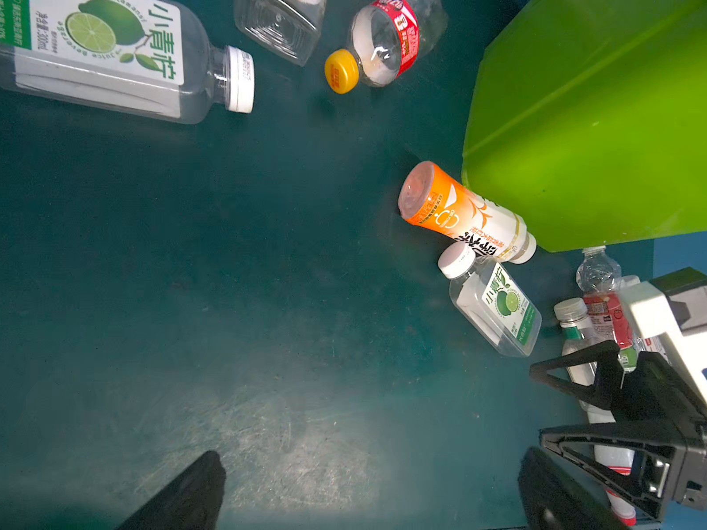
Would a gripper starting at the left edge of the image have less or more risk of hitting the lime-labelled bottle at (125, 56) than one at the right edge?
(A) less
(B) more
B

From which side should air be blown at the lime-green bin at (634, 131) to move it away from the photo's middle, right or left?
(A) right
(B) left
B

